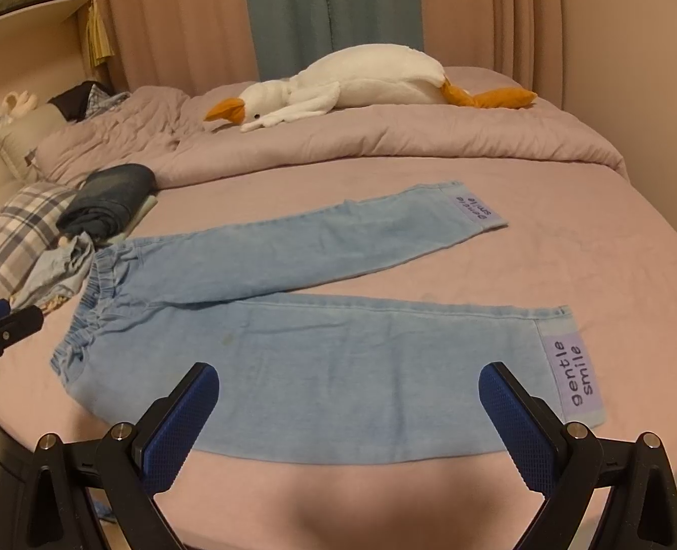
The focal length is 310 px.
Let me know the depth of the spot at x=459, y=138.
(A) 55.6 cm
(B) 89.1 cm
(A) 55.6 cm
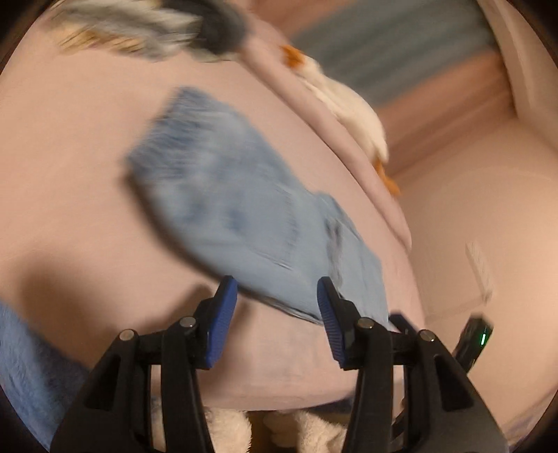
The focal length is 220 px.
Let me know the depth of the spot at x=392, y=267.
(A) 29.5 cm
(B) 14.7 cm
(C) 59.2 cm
(C) 59.2 cm
